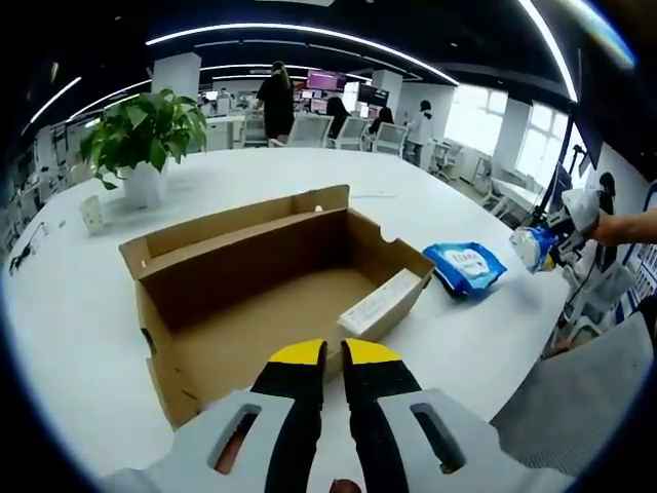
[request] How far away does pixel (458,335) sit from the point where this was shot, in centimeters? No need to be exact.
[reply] Approx. 25 cm.
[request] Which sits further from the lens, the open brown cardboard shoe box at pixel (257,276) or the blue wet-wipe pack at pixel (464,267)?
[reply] The blue wet-wipe pack.
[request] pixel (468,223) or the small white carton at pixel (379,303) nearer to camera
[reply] The small white carton at pixel (379,303).
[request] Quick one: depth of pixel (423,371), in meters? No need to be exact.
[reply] Approx. 0.21 m.
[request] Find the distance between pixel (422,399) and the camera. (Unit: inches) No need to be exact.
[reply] Approx. 2 in.
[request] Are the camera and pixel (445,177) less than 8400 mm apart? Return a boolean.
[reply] True
